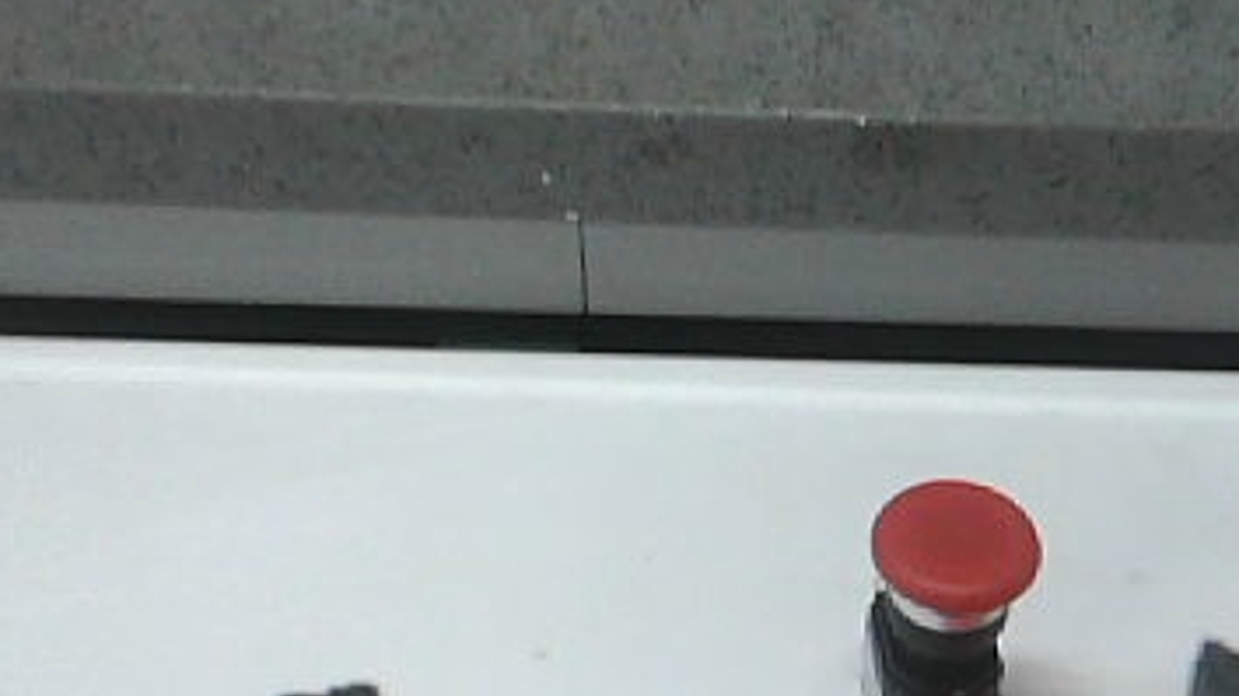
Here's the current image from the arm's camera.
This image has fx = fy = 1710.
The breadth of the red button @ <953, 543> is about four centimetres.
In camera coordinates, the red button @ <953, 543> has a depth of thirty-eight centimetres.
